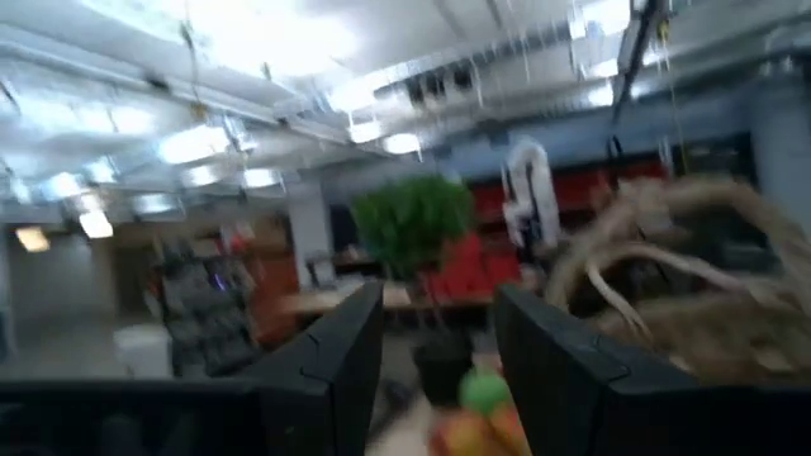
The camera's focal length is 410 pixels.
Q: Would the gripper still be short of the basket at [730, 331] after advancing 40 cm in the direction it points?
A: No.
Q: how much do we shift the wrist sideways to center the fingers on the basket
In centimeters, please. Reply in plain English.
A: The lateral move that lines the hand up with the basket is 29.7 cm right.
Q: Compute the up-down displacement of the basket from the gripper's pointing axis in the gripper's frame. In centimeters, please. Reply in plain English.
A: In the gripper frame, the vertical correction needed to align with the basket is 16.6 cm down.
